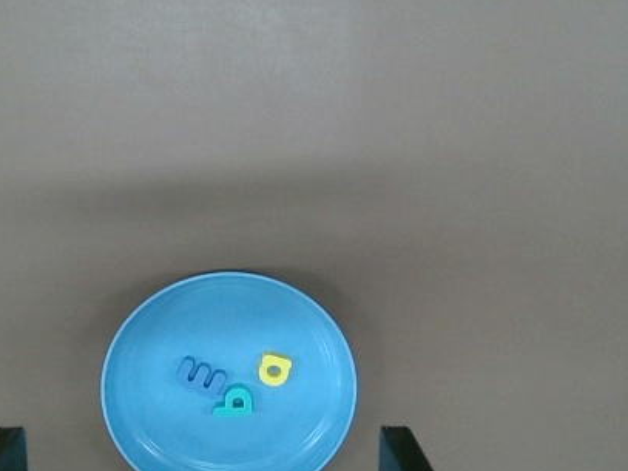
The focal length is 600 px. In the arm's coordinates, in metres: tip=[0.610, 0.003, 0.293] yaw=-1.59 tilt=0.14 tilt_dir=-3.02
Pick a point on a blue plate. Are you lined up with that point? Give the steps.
Blue plate: pixel (229, 385)
Spot straight below the gripper: (220, 205)
Offset right in the picture ~ 0.003 m
Offset up in the picture ~ -0.146 m
Picture right, in the arm's axes = (cos(yaw), sin(yaw)) = (cos(-1.59), sin(-1.59)) = (-0.019, -1.000)
Picture up, in the arm's axes = (-sin(yaw), cos(yaw)) = (1.000, -0.019)
Move = offset right * picture right + offset up * picture up = 0.003 * (-0.019, -1.000) + (-0.146) * (1.000, -0.019) = (-0.146, 0.000) m
Target = tip + move = (0.610, 0.003) + (-0.146, 0.000) = (0.464, 0.003) m
Length of the move = sqrt((-0.146)**2 + 0.000**2) = 0.146 m
Lined up (within 0.02 m)? 0.146 >= 0.02, so no
